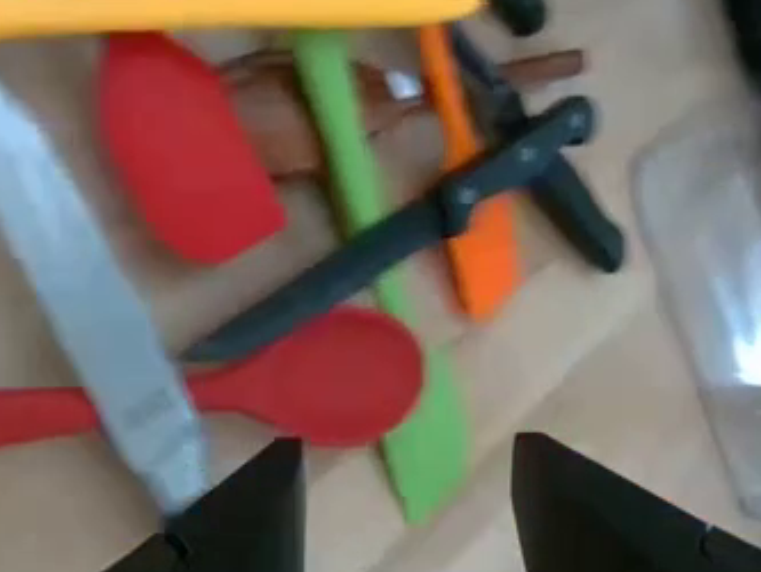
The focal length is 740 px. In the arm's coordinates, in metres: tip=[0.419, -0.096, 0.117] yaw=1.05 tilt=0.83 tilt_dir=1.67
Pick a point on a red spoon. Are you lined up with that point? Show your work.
Red spoon: pixel (33, 403)
Where the gripper would land if lowered straight down: (105, 435)
Error right in the image ≈ -0.017 m
Error up in the image ≈ 0.008 m
Image right, in the arm's axes = (cos(yaw), sin(yaw)) = (cos(1.05), sin(1.05)) = (0.498, 0.867)
Image up, in the arm's axes = (-sin(yaw), cos(yaw)) = (-0.867, 0.498)
Move = error right × image right + error up × image up = -0.017 × (0.498, 0.867) + 0.008 × (-0.867, 0.498) = (-0.015, -0.011) m
Target = tip + move = (0.419, -0.096) + (-0.015, -0.011) = (0.404, -0.107) m
Length of the move = √((-0.015)² + (-0.011)²) = 0.019 m
Lined up (within 0.02 m)? 0.019 < 0.02, so yes
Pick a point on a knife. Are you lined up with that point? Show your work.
Knife: pixel (67, 300)
Where the gripper would land if lowered straight down: (105, 435)
Error right in the image ≈ -0.011 m
Error up in the image ≈ 0.033 m
Image right, in the arm's axes = (cos(yaw), sin(yaw)) = (cos(1.05), sin(1.05)) = (0.498, 0.867)
Image up, in the arm's axes = (-sin(yaw), cos(yaw)) = (-0.867, 0.498)
Move = error right × image right + error up × image up = -0.011 × (0.498, 0.867) + 0.033 × (-0.867, 0.498) = (-0.034, 0.007) m
Target = tip + move = (0.419, -0.096) + (-0.034, 0.007) = (0.385, -0.089) m
Length of the move = √((-0.034)² + 0.007²) = 0.035 m
Lined up (within 0.02 m)? 0.035 ≥ 0.02, so no
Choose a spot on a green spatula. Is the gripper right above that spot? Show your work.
Green spatula: pixel (343, 143)
Where the gripper would land if lowered straight down: (105, 435)
Error right in the image ≈ 0.065 m
Error up in the image ≈ 0.086 m
Image right, in the arm's axes = (cos(yaw), sin(yaw)) = (cos(1.05), sin(1.05)) = (0.498, 0.867)
Image up, in the arm's axes = (-sin(yaw), cos(yaw)) = (-0.867, 0.498)
Move = error right × image right + error up × image up = 0.065 × (0.498, 0.867) + 0.086 × (-0.867, 0.498) = (-0.042, 0.099) m
Target = tip + move = (0.419, -0.096) + (-0.042, 0.099) = (0.377, 0.003) m
Length of the move = √((-0.042)² + 0.099²) = 0.108 m
Lined up (within 0.02 m)? 0.108 ≥ 0.02, so no
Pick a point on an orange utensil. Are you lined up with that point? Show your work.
Orange utensil: pixel (455, 140)
Where the gripper would land if lowered straight down: (105, 435)
Error right in the image ≈ 0.126 m
Error up in the image ≈ 0.104 m
Image right, in the arm's axes = (cos(yaw), sin(yaw)) = (cos(1.05), sin(1.05)) = (0.498, 0.867)
Image up, in the arm's axes = (-sin(yaw), cos(yaw)) = (-0.867, 0.498)
Move = error right × image right + error up × image up = 0.126 × (0.498, 0.867) + 0.104 × (-0.867, 0.498) = (-0.027, 0.161) m
Target = tip + move = (0.419, -0.096) + (-0.027, 0.161) = (0.392, 0.065) m
Length of the move = √((-0.027)² + 0.161²) = 0.163 m
Lined up (within 0.02 m)? 0.163 ≥ 0.02, so no
